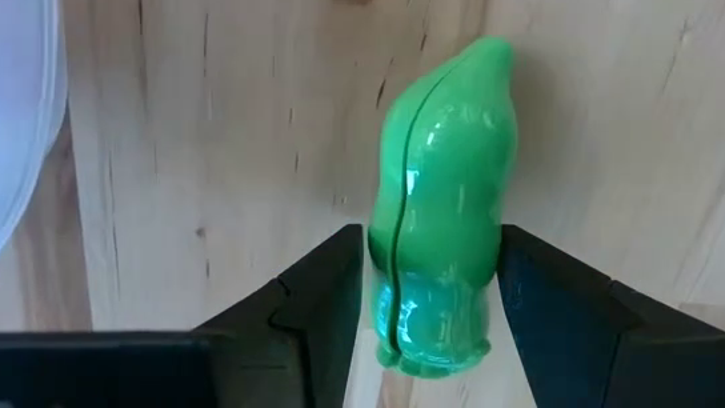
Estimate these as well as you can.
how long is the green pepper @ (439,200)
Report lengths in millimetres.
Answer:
69
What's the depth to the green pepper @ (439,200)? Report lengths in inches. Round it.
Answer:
3
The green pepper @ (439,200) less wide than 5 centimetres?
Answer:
yep
